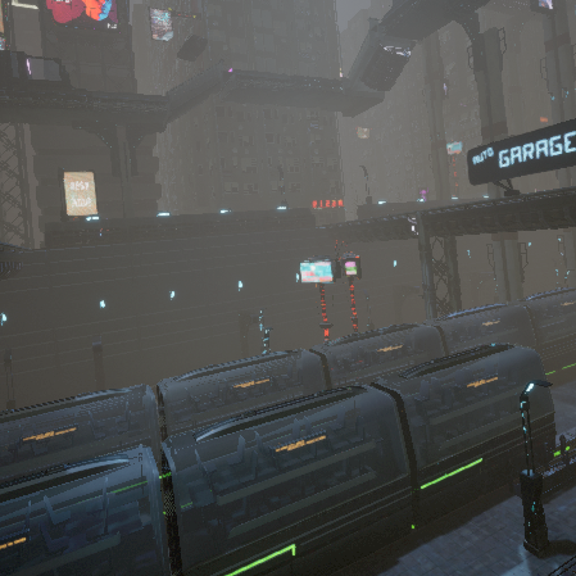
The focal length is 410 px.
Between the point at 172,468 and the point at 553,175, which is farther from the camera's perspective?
the point at 553,175

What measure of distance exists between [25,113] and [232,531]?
113 feet

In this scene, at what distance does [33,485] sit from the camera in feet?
36.9

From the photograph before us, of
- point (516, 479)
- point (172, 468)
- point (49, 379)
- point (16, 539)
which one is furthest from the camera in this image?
point (49, 379)

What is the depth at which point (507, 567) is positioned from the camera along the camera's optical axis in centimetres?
1403

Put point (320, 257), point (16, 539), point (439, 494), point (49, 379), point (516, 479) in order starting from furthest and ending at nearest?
point (49, 379), point (320, 257), point (516, 479), point (439, 494), point (16, 539)

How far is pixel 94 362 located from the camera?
33069 millimetres

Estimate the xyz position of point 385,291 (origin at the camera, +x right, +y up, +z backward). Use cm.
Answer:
(1063, -8, -4529)

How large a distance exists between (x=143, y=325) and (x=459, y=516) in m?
26.0

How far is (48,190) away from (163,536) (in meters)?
38.3

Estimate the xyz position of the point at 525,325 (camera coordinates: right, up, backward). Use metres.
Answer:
(16.49, -2.35, -29.20)

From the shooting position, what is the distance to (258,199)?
1975 inches

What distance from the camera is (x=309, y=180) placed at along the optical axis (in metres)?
51.5

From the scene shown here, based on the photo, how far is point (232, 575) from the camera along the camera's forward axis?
1269cm

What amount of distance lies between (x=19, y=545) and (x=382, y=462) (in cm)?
1186

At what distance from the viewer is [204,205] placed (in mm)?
50278

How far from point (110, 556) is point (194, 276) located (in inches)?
1005

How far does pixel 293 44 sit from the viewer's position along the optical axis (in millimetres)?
49970

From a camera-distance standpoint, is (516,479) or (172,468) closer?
(172,468)

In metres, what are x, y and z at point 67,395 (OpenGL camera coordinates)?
(-16.97, -7.99, -32.63)

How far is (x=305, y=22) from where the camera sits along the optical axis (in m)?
49.7

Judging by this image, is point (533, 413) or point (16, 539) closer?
point (16, 539)

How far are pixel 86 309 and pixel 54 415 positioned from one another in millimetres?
15805
